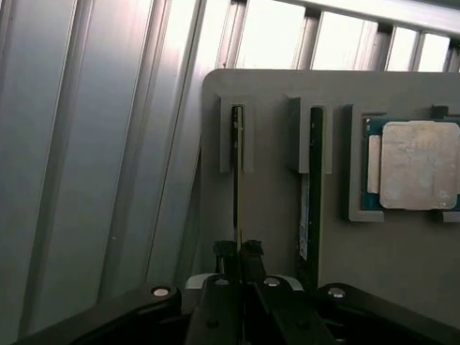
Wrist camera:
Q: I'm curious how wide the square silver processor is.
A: 3.8 centimeters.
